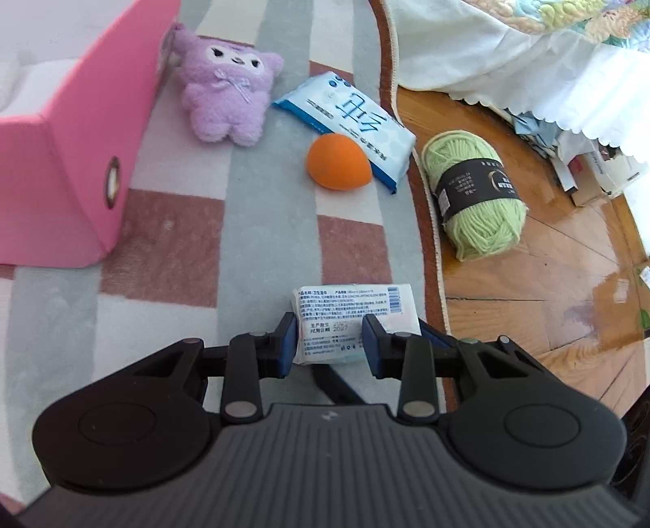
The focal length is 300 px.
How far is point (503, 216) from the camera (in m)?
0.216
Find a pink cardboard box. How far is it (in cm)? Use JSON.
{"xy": [77, 163], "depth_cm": 7.0}
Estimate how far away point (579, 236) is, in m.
0.522
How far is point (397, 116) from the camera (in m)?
0.313
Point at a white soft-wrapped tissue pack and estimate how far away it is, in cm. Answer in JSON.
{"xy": [356, 315], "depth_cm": 15.8}
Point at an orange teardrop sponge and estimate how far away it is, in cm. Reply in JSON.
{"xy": [339, 163], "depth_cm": 20.2}
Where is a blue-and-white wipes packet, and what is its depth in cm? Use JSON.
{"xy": [354, 118], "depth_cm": 24.4}
